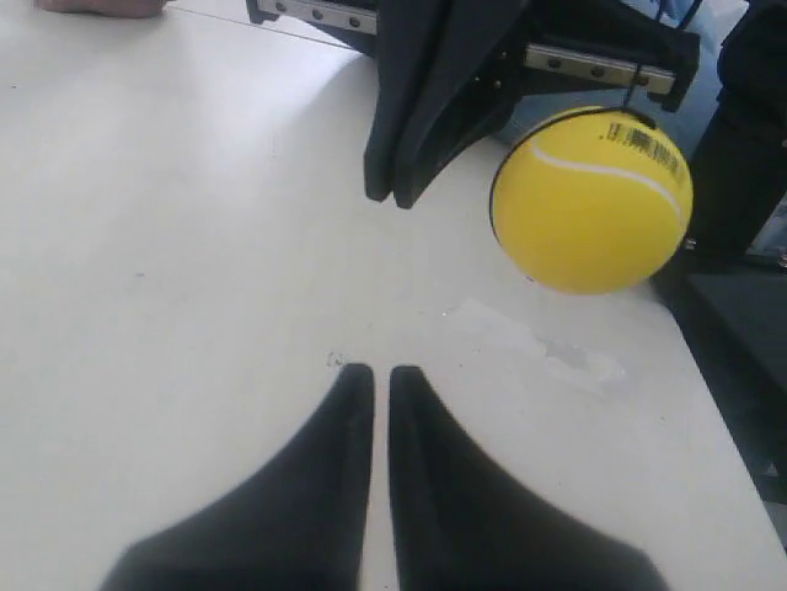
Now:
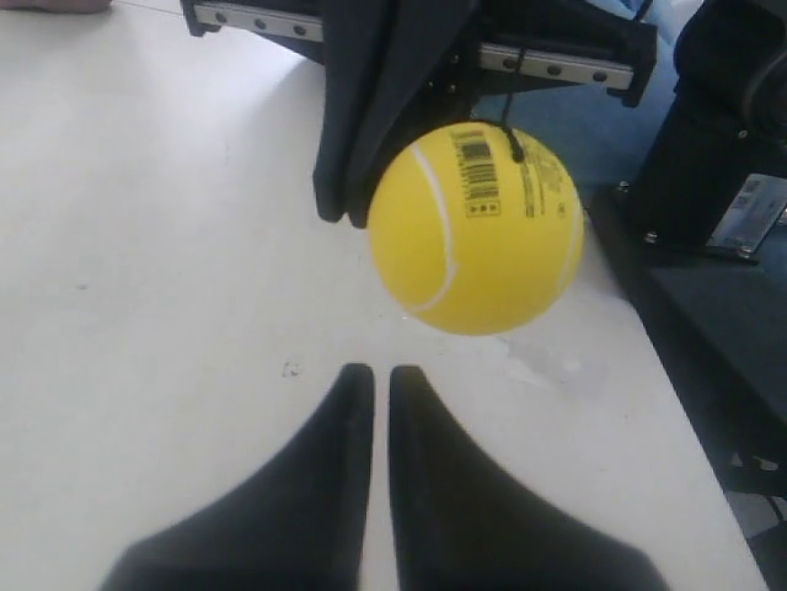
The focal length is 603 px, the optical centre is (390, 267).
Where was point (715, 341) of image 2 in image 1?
[752, 348]
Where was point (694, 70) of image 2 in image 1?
[737, 79]
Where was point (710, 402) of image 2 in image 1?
[746, 409]
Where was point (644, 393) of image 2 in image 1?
[681, 396]
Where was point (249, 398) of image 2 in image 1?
[296, 384]
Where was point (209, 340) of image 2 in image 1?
[259, 329]
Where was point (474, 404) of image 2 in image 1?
[511, 400]
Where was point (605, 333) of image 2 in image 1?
[642, 336]
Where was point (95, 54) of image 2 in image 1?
[149, 57]
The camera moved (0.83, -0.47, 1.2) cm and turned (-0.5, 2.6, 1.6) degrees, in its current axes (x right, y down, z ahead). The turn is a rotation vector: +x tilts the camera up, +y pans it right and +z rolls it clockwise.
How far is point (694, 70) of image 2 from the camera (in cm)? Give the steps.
Same point in image 1: (737, 79)
Lens distortion: small
Corrected for the turn = (737, 79) rotated by (0.5, -2.6, -1.6) degrees = (697, 69)
Disparity in x = 697 − 694 = 3 px, too small to triangulate
Depth ≈ 39.7 cm
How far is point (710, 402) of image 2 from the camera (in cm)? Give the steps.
Same point in image 1: (746, 409)
Lens distortion: small
Corrected for the turn = (746, 409) rotated by (0.5, -2.6, -1.6) degrees = (713, 391)
Disparity in y = 391 − 402 = -11 px
Pixels from centre = 391 − 267 = 124 px
Depth = (focal length × move down − pixels from centre × move ahead) / disparity = (603 × (-0.47) − 124 × 1.2) / (-11) = (-283.41 − 148.8) / (-11) = -432.21 / (-11) = 39.3 cm
